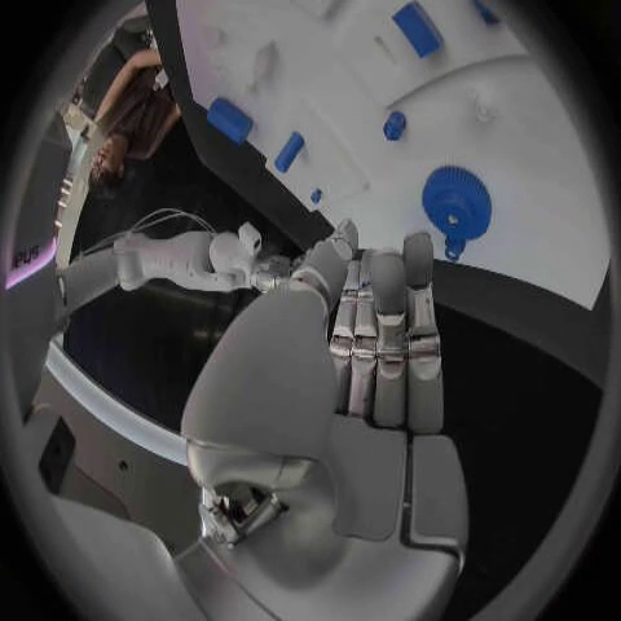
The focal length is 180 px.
Which is nearer to us in this shot, the blue gear @ (456, 201) or the point at (368, 192)? Answer: The blue gear @ (456, 201)
Checking: how far is the point at (390, 148) from my camera right now (centimeters)? Round it. Spell it out. Answer: Twelve centimetres
I want to know how far the point at (368, 192) is from the blue gear @ (456, 201). [centimeters] Round it. Spell it out. Answer: Eleven centimetres
